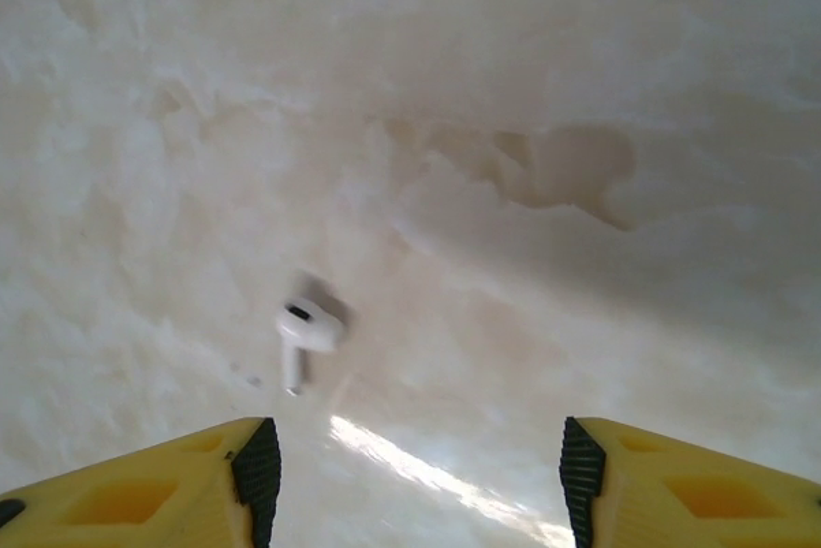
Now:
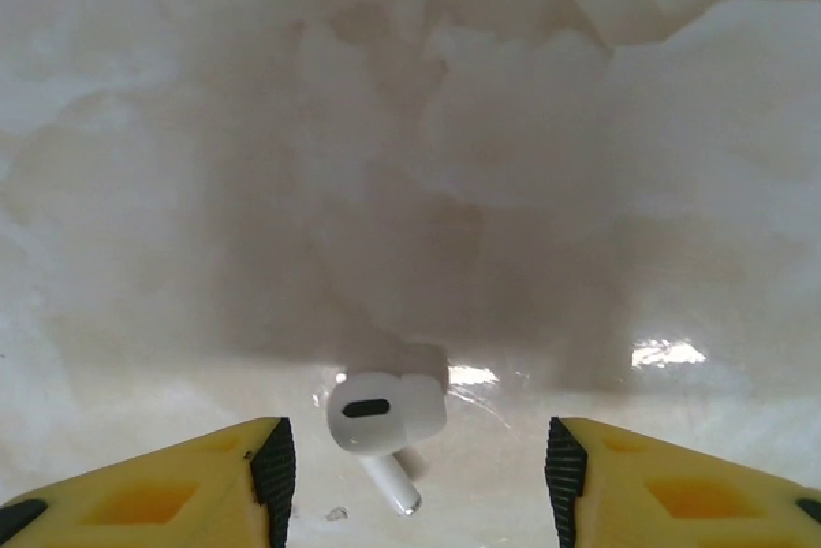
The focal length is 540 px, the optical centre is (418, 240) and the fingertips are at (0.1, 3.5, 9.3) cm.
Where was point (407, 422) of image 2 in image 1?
[314, 334]
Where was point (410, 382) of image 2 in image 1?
[328, 318]
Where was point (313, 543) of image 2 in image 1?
[234, 392]
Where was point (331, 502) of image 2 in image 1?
[254, 370]
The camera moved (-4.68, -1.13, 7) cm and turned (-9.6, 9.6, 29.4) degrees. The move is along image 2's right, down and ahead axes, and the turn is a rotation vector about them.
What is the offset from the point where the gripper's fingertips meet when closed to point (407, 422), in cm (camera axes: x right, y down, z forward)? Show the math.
In image 1: (314, 334)
Lens distortion: small
Corrected for the turn = (314, 334) rotated by (9.6, -9.6, -29.4) degrees = (263, 311)
Disparity in x = 263 - 407 = -144 px
Pixels from centre = 263 - 418 = -155 px
Depth = (focal length * move right - pixels from centre * move ahead) / disparity = (540 * (-4.68) - (-155) * 7) / (-144) = (-2527.2 - (-1085)) / (-144) = -1442.2 / (-144) = 10.0 cm
Right of the camera = (x - centre x) * depth / focal length = (407 - 418) * 10.0 / 540 = -0.2 cm
Down from the camera = (y - centre y) * depth / focal length = (422 - 240) * 10.0 / 540 = 3.4 cm
Offset = (right, down, depth) - fingertips = (-0.2, 3.4, 10.0) - (0.1, 3.5, 9.3) = (-0.3, -0.1, 0.7) cm
Is that point where the fingertips would close? maybe
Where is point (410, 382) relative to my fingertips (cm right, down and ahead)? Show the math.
In image 1: (328, 318)
Lens distortion: small
Corrected for the turn = (328, 318) rotated by (9.6, -9.6, -29.4) degrees = (267, 290)
Disparity in x = 267 - 410 = -143 px
Pixels from centre = 267 - 418 = -151 px
Depth = (focal length * move right - pixels from centre * move ahead) / disparity = (540 * (-4.68) - (-151) * 7) / (-143) = (-2527.2 - (-1057)) / (-143) = -1470.2 / (-143) = 10.3 cm
Right of the camera = (x - centre x) * depth / focal length = (410 - 418) * 10.3 / 540 = -0.2 cm
Down from the camera = (y - centre y) * depth / focal length = (382 - 240) * 10.3 / 540 = 2.7 cm
Offset = (right, down, depth) - fingertips = (-0.2, 2.7, 10.3) - (0.1, 3.5, 9.3) = (-0.3, -0.8, 1.0) cm
Is that point where the fingertips would close? maybe
